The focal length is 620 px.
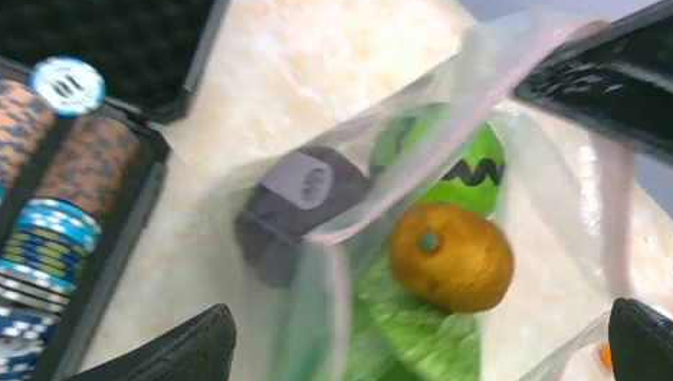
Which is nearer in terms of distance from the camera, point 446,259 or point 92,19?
point 446,259

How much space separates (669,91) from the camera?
0.665 feet

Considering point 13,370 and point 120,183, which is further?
point 120,183

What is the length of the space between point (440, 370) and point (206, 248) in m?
0.271

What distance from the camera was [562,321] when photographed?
0.524 meters

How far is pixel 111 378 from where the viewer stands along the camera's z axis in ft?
0.331

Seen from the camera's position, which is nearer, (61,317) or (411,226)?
(411,226)

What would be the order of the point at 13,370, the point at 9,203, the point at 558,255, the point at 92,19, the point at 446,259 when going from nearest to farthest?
the point at 446,259
the point at 13,370
the point at 9,203
the point at 92,19
the point at 558,255

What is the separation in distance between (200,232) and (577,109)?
30.9 cm

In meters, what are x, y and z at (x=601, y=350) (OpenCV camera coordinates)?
(0.235, 0.141, 0.515)

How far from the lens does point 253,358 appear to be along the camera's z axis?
0.415 metres

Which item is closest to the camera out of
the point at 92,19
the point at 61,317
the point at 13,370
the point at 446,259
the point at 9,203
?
the point at 446,259

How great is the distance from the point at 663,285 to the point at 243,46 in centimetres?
47.9

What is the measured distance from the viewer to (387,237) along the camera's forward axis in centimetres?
25.8

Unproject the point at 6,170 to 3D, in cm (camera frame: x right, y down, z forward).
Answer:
(-18.0, -1.0, 37.2)

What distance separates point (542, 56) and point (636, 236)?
1.611 feet

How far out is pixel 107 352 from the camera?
0.388 m

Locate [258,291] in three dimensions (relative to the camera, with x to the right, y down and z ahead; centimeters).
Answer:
(-5.3, 7.1, 44.5)

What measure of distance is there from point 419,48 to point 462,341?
0.510 metres

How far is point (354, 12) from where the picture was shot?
68.9 centimetres

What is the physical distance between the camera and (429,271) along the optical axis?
23.9cm

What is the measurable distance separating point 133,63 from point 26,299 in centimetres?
18.7

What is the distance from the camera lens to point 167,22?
1.493 ft
